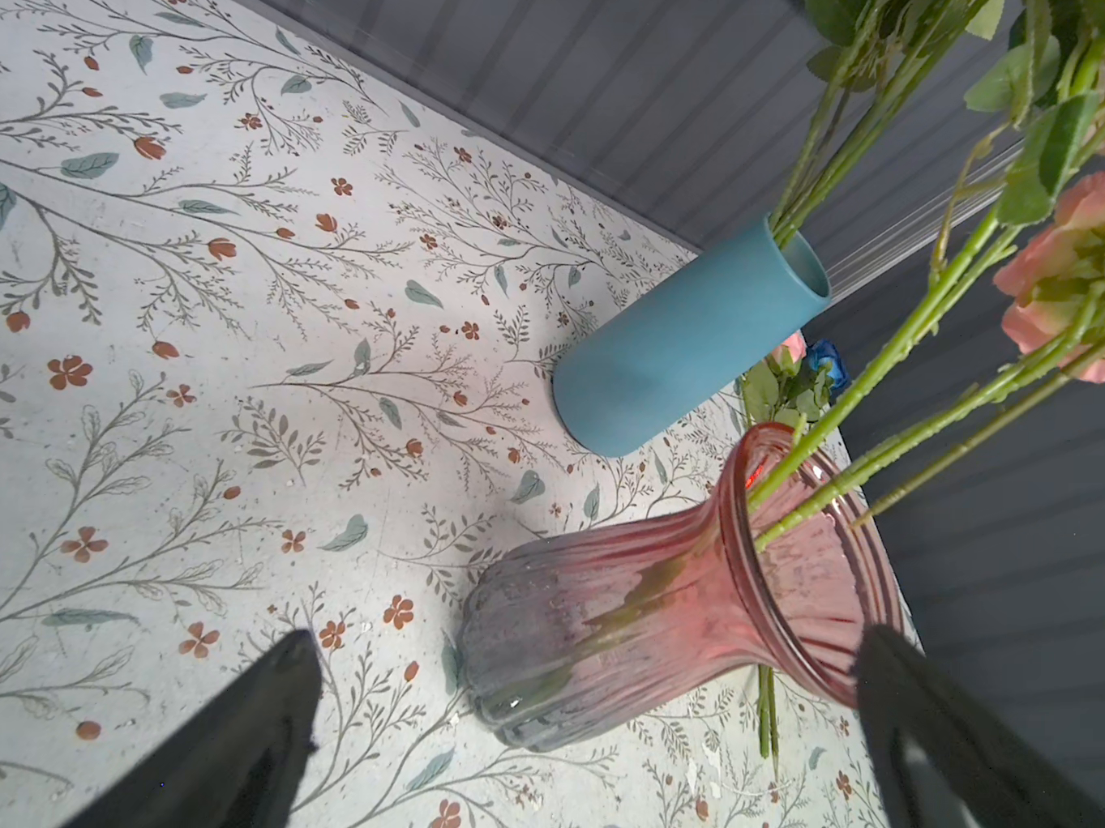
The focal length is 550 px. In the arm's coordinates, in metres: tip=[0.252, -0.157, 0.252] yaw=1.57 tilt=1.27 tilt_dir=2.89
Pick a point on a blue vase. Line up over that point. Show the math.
Blue vase: at (686, 339)
Spot straight below the gripper: (247, 770)
Offset right in the image ≈ 0.161 m
Offset up in the image ≈ 0.223 m
Image right, in the arm's axes = (cos(yaw), sin(yaw)) = (cos(1.57), sin(1.57)) = (0.001, 1.000)
Image up, in the arm's axes = (-sin(yaw), cos(yaw)) = (-1.000, 0.001)
Move = offset right × image right + offset up × image up = 0.161 × (0.001, 1.000) + 0.223 × (-1.000, 0.001) = (-0.223, 0.161) m
Target = tip + move = (0.252, -0.157) + (-0.223, 0.161) = (0.029, 0.004) m
Length of the move = √((-0.223)² + 0.161²) = 0.275 m
Lined up before moving (within 0.02 m)? 0.275 ≥ 0.02, so no
